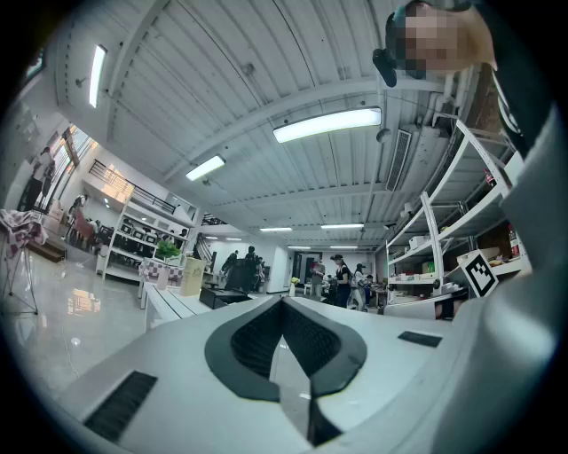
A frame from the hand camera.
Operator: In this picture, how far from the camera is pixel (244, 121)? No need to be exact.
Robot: I'd estimate 57 inches.
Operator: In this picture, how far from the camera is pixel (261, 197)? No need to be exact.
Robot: I'd estimate 140 inches.
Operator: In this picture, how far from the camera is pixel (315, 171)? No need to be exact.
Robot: I'd estimate 96 inches.
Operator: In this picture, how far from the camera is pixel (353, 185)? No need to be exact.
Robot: I'd estimate 101 inches.
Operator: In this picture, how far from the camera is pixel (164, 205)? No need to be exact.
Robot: I'd estimate 252 inches.
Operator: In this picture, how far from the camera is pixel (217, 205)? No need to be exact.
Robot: I'd estimate 170 inches.
